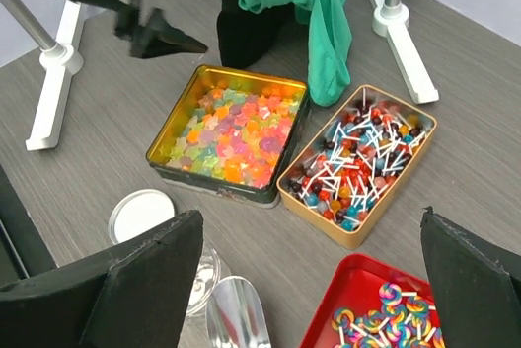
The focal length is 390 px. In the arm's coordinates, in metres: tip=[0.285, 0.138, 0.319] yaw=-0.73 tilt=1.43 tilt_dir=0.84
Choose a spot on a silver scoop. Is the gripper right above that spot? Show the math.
Silver scoop: pixel (235, 319)
Going straight down, the gripper lands at: (329, 343)
Error right in the image ≈ -0.090 m
Error up in the image ≈ 0.016 m
Image right, in the arm's axes = (cos(yaw), sin(yaw)) = (cos(-0.73), sin(-0.73)) = (0.745, -0.667)
Image up, in the arm's axes = (-sin(yaw), cos(yaw)) = (0.667, 0.745)
Move = error right × image right + error up × image up = -0.090 × (0.745, -0.667) + 0.016 × (0.667, 0.745) = (-0.056, 0.072) m
Goal = tip + move = (0.285, 0.138) + (-0.056, 0.072) = (0.229, 0.210) m
Distance to move = √((-0.056)² + 0.072²) = 0.091 m
Lined up (within 0.02 m)? 0.091 ≥ 0.02, so no
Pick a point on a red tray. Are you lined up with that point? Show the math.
Red tray: pixel (360, 275)
Going straight down, the gripper lands at: (329, 343)
Error right in the image ≈ 0.036 m
Error up in the image ≈ 0.070 m
Image right, in the arm's axes = (cos(yaw), sin(yaw)) = (cos(-0.73), sin(-0.73)) = (0.745, -0.667)
Image up, in the arm's axes = (-sin(yaw), cos(yaw)) = (0.667, 0.745)
Move = error right × image right + error up × image up = 0.036 × (0.745, -0.667) + 0.070 × (0.667, 0.745) = (0.074, 0.028) m
Goal = tip + move = (0.285, 0.138) + (0.074, 0.028) = (0.359, 0.166) m
Distance to move = √(0.074² + 0.028²) = 0.079 m
Lined up (within 0.02 m)? 0.079 ≥ 0.02, so no
